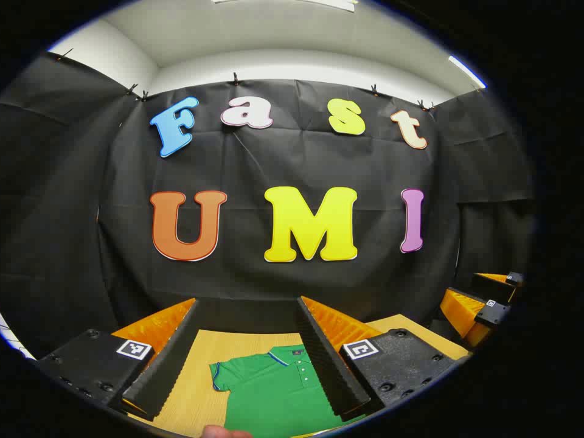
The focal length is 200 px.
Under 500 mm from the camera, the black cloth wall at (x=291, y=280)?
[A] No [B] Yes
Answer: A
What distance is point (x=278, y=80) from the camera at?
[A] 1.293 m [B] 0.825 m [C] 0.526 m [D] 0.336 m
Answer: B
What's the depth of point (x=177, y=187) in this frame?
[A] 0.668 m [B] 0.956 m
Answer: A
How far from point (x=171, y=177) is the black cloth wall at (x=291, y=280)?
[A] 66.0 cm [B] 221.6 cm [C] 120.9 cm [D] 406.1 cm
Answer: A
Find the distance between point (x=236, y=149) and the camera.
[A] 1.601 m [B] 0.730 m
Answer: B
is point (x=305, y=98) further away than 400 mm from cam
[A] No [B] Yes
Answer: B
